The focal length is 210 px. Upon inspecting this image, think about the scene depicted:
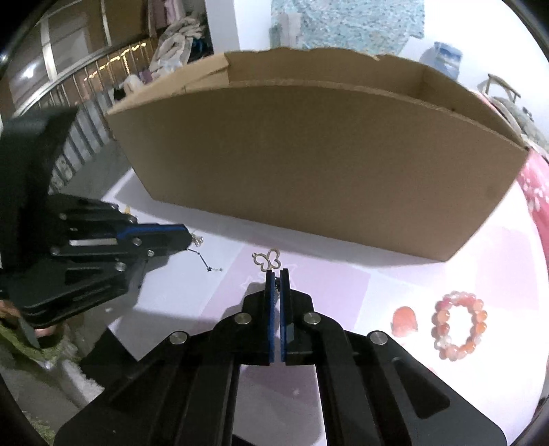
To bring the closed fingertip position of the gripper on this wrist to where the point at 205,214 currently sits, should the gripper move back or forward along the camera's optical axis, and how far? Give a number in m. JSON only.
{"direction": "forward", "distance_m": 0.055}

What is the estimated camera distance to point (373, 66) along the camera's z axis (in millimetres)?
175

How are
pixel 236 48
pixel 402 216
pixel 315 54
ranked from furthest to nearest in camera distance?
1. pixel 236 48
2. pixel 315 54
3. pixel 402 216

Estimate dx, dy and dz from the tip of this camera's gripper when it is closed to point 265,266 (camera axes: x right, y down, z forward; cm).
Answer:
(-1.3, -0.5, 2.0)

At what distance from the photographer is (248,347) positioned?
0.204ft

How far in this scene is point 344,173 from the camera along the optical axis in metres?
0.10

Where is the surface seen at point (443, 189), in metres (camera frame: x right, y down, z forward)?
(0.082, -0.017, 0.082)

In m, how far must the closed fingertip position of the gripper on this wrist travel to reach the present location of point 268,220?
0.05

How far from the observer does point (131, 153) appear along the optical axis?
14.3cm

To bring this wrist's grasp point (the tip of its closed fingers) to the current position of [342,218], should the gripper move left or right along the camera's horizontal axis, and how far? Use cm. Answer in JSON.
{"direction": "right", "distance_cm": 3.8}

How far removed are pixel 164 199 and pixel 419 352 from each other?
264 millimetres

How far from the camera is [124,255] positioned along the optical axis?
10.7 centimetres

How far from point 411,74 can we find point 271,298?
267mm

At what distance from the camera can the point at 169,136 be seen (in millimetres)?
115

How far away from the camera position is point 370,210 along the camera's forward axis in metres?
0.12

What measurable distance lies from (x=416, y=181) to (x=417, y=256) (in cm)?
7.6

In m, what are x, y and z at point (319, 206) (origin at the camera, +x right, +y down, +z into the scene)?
(0.023, -0.010, 0.129)

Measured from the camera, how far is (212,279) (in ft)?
0.49

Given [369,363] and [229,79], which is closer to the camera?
[369,363]

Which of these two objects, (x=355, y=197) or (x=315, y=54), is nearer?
(x=355, y=197)

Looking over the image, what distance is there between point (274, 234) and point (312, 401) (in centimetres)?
12.4

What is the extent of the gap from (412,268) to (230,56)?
328 millimetres

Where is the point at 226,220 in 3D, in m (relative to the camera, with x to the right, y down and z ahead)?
(-0.048, -0.002, 0.177)

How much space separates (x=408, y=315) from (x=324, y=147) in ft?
0.40

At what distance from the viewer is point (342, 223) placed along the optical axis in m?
0.14

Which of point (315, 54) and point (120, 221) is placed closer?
point (120, 221)

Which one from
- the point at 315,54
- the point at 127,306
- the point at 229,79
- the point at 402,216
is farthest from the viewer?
the point at 229,79
